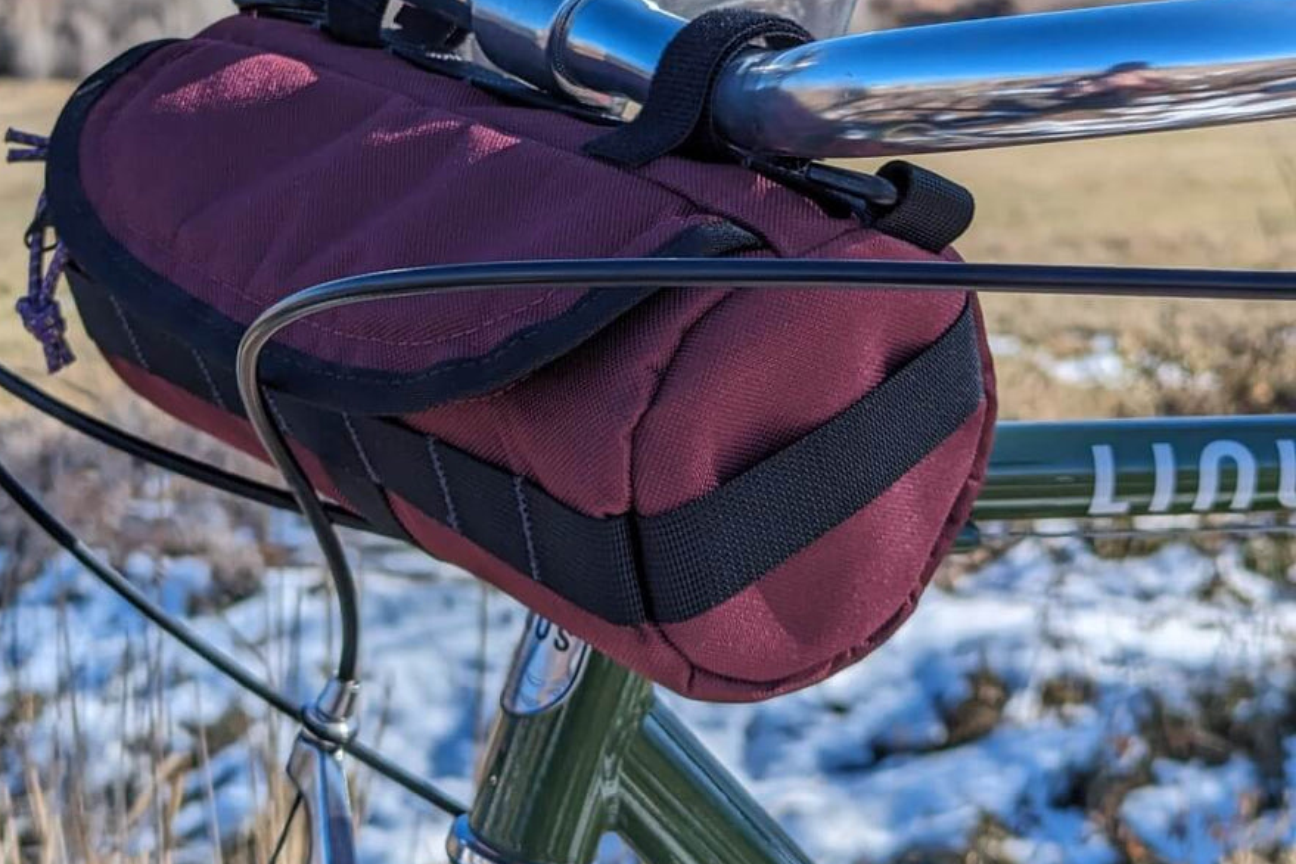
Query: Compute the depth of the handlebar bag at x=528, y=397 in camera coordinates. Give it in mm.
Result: About 632 millimeters from the camera.
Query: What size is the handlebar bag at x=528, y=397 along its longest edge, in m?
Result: Best guess, 0.256 meters.
